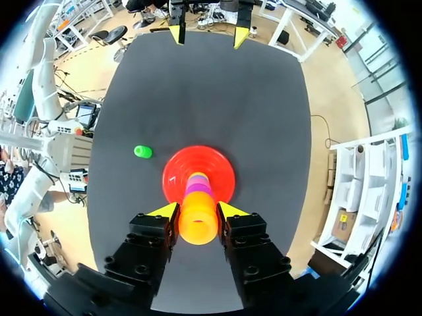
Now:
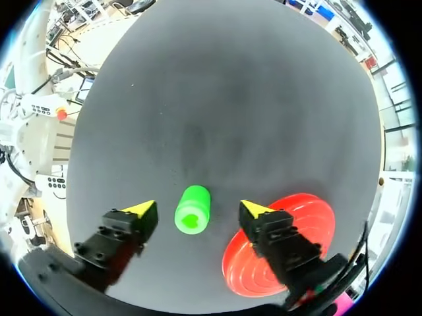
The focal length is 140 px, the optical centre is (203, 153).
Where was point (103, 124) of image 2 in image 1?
[111, 132]
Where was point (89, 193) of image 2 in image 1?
[105, 165]
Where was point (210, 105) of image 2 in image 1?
[151, 118]
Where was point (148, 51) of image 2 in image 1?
[125, 96]
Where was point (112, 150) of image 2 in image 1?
[116, 142]
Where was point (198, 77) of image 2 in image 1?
[146, 107]
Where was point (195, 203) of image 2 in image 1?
[142, 147]
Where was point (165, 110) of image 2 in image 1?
[135, 123]
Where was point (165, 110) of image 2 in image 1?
[136, 123]
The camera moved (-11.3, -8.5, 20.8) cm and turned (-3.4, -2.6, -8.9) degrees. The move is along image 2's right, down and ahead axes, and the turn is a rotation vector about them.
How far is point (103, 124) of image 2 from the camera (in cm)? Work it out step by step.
In image 1: (111, 132)
Lens distortion: too large to triangulate
Estimated depth ~ 14.5 cm
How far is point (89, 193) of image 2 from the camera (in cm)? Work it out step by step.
In image 1: (105, 165)
Lens distortion: too large to triangulate
Estimated depth ~ 14.4 cm
